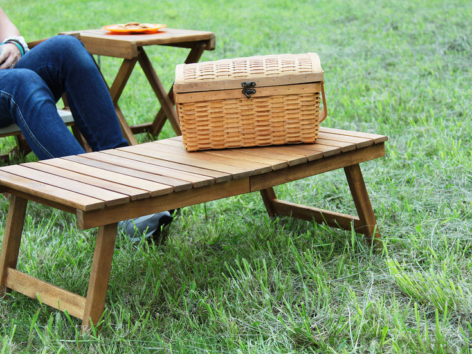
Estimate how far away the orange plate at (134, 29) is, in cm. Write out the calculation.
Edges: (102, 28), (166, 26)
Physical span ≈ 39.5 cm
Apparent span = √((166 - 102)² + (28 - 26)²) = 64 px
Focal length ≈ 1180 px
Distance from the camera = focal length × physical span / apparent span = 1180 × 39.5 / 64 = 728.3 cm
